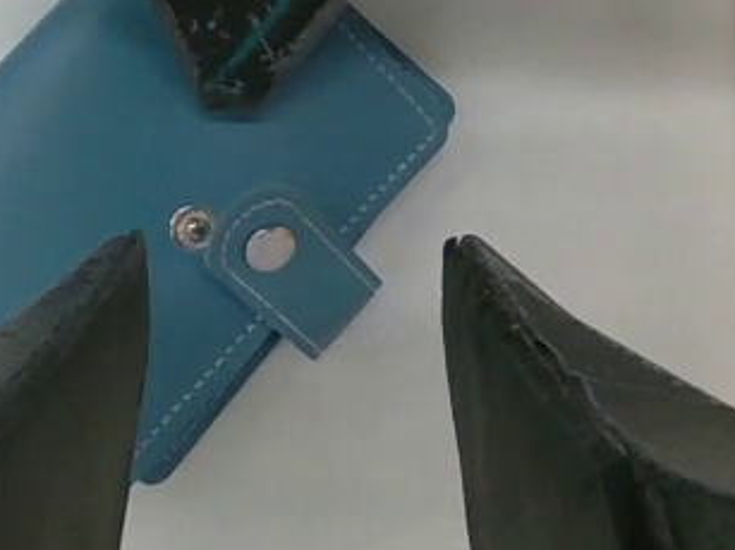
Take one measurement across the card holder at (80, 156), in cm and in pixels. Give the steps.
Real size ≈ 8.2 cm
Opposite edges: (5, 61), (317, 355)
Size in the image = √((317 − 5)² + (355 − 61)²) = 429 px
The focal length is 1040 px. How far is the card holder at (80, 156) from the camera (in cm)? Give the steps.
Depth = focal length × real size ÷ size in the image = 1040 × 8.2 ÷ 429 = 19.9 cm
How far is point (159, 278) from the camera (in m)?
0.198
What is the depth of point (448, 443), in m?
0.232
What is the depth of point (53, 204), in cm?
19.4
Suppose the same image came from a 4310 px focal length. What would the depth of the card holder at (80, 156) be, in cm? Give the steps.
Depth = focal length × real size ÷ size in the image = 4310 × 8.2 ÷ 429 = 82.4 cm
